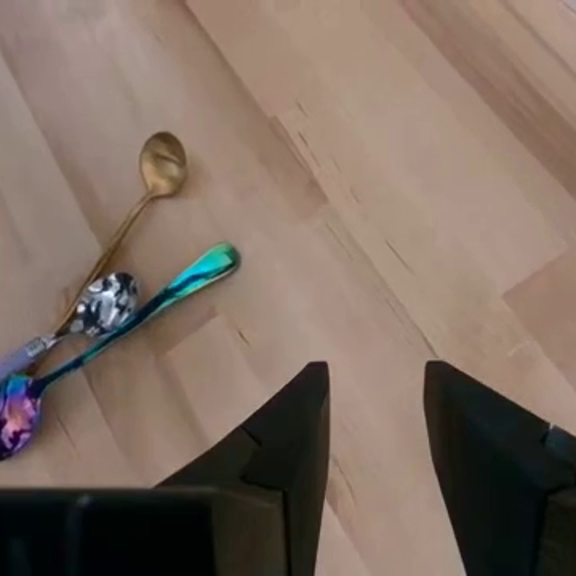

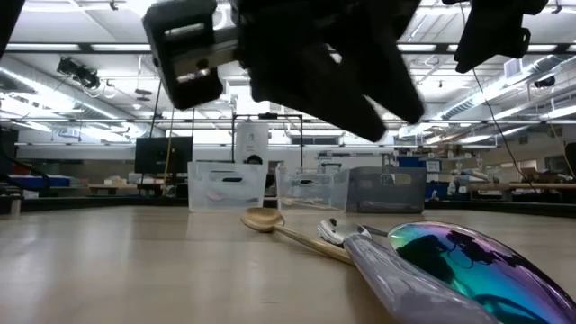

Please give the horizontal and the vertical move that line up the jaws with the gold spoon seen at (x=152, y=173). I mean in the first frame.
Left by 12.7 centimetres, then up by 1.0 centimetres.

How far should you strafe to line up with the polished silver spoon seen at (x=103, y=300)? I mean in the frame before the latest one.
Left by 15.0 centimetres.

